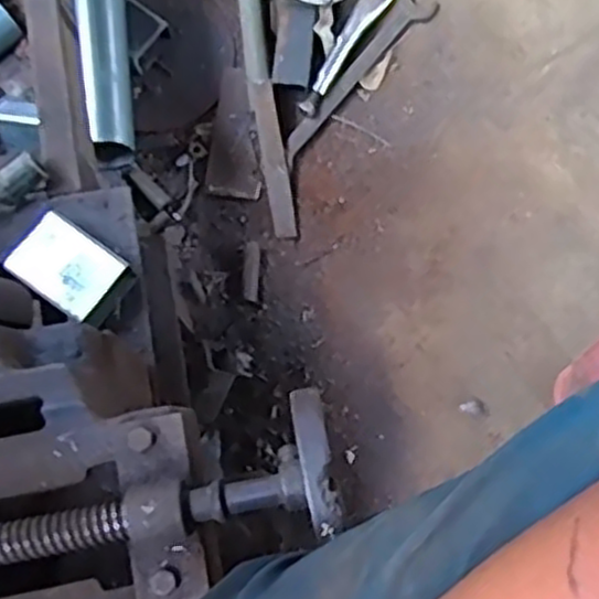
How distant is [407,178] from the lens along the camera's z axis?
2.956ft

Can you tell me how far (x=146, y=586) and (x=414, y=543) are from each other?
0.170 meters

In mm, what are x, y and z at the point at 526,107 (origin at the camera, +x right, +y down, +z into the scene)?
(258, -217, 910)

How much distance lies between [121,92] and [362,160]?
260mm

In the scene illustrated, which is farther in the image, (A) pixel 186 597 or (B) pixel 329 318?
(B) pixel 329 318

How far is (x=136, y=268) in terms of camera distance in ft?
2.197

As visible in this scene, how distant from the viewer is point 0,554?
417 mm

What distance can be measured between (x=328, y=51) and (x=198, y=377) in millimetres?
394

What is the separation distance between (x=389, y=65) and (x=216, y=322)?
354 millimetres

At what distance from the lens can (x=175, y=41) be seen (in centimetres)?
95.4

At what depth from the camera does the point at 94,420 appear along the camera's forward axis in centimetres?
46.6

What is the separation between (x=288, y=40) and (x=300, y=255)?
0.237 metres

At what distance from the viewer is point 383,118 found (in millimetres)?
920

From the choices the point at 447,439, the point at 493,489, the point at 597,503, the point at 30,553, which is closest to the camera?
the point at 597,503

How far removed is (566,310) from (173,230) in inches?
16.99

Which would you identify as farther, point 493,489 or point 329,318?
point 329,318

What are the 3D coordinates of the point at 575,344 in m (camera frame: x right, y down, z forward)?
(0.295, 0.048, 0.836)

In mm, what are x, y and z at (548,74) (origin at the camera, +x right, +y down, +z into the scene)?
(285, -256, 916)

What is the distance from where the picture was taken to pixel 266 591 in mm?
336

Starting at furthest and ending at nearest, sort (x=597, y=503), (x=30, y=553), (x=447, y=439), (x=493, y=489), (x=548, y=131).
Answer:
(x=548, y=131), (x=447, y=439), (x=30, y=553), (x=493, y=489), (x=597, y=503)

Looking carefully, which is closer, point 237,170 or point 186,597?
point 186,597

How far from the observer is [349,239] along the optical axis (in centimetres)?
88.4

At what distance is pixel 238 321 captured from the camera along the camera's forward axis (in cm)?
86.4
